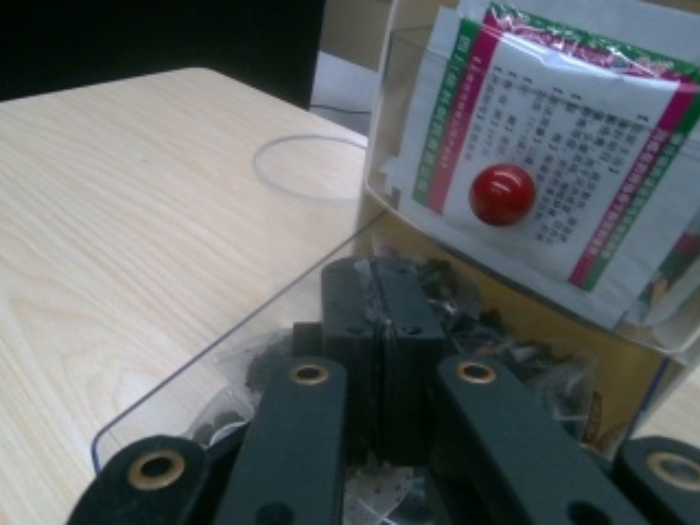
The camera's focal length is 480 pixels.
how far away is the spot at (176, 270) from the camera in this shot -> The spot at (176, 270) sits about 295 mm away.
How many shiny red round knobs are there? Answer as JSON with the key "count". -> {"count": 1}
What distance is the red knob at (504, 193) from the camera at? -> 133 mm or so.
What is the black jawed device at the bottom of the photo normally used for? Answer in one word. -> Gripping
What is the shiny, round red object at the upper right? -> A red knob
